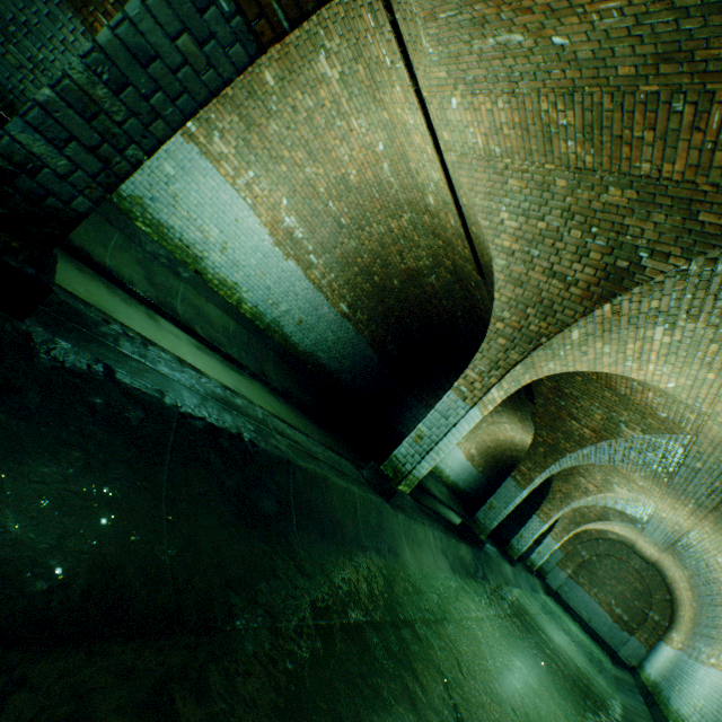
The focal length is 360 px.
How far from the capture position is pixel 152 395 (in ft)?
7.59

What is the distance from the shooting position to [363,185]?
23.7 ft

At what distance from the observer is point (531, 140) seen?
4.20 m

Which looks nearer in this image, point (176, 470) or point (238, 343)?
point (176, 470)

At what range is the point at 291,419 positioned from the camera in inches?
273

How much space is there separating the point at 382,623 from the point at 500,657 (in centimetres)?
337

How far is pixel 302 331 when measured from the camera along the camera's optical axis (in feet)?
29.8

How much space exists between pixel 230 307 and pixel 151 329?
2.90 m

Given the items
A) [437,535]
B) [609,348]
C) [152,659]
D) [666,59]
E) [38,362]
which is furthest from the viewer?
[437,535]

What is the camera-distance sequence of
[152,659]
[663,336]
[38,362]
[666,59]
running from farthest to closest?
[663,336] → [666,59] → [38,362] → [152,659]

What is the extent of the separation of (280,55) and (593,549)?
24.1 metres

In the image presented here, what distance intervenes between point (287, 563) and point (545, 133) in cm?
495

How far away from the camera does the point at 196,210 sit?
652 cm

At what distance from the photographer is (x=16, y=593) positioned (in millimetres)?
1231

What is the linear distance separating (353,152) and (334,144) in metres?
0.37

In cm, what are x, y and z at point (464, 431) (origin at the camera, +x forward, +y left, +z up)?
(546, -156, -107)

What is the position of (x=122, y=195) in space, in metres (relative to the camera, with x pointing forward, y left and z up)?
(5.86, 3.87, 2.68)

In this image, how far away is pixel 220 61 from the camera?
6.04 ft

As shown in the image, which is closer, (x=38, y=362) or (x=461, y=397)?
(x=38, y=362)

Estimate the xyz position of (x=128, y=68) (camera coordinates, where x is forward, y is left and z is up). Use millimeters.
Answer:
(1682, 1085, 1364)

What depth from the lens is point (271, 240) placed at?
24.7ft

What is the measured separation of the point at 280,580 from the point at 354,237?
724 centimetres

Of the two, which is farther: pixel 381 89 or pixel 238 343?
pixel 238 343
